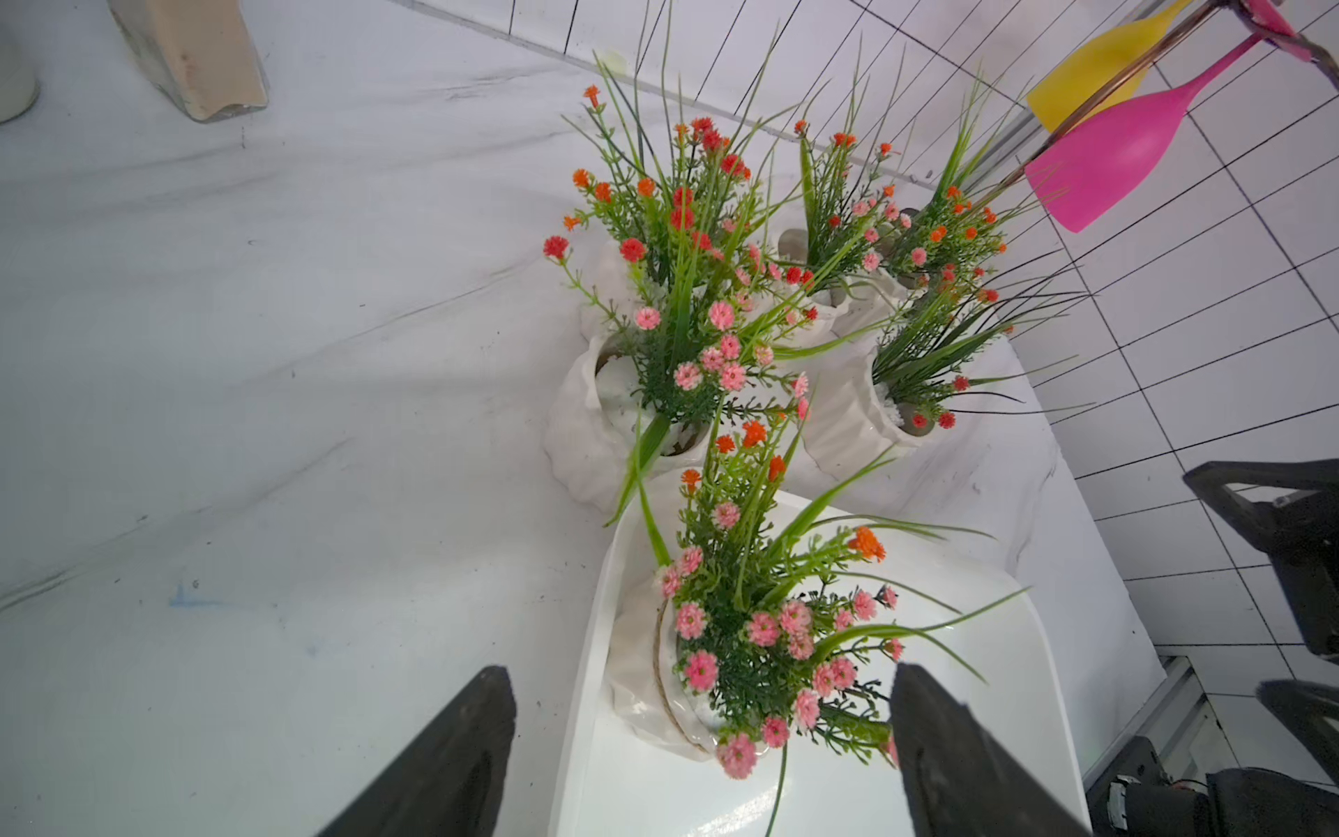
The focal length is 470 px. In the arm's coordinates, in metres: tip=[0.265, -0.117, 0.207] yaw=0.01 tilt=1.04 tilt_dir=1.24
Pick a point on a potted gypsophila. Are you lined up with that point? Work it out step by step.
Potted gypsophila: pixel (736, 660)
Spot straight below the gripper: (509, 681)
Gap right in the image ~ 0.055 m
Gap up in the image ~ 0.007 m
Image right, in the arm's axes = (cos(yaw), sin(yaw)) = (cos(0.01), sin(0.01)) = (1.000, 0.010)
Image up, in the arm's axes = (-sin(yaw), cos(yaw)) = (-0.010, 1.000)
Move = gap right * image right + gap up * image up = 0.055 * (1.000, 0.010) + 0.007 * (-0.010, 1.000) = (0.055, 0.008) m
Target = tip + move = (0.265, -0.117) + (0.055, 0.008) = (0.320, -0.109) m
Distance to move = sqrt(0.055**2 + 0.008**2) = 0.056 m
Lined up (within 0.02 m)? 0.056 >= 0.02, so no
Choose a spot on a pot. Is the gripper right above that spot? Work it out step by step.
Pot: pixel (588, 431)
Spot straight below the gripper: (509, 681)
Gap right in the image ~ 0.008 m
Gap up in the image ~ 0.107 m
Image right, in the arm's axes = (cos(yaw), sin(yaw)) = (cos(0.01), sin(0.01)) = (1.000, 0.010)
Image up, in the arm's axes = (-sin(yaw), cos(yaw)) = (-0.010, 1.000)
Move = gap right * image right + gap up * image up = 0.008 * (1.000, 0.010) + 0.107 * (-0.010, 1.000) = (0.007, 0.107) m
Target = tip + move = (0.265, -0.117) + (0.007, 0.107) = (0.272, -0.010) m
Distance to move = sqrt(0.007**2 + 0.107**2) = 0.107 m
Lined up (within 0.02 m)? 0.107 >= 0.02, so no
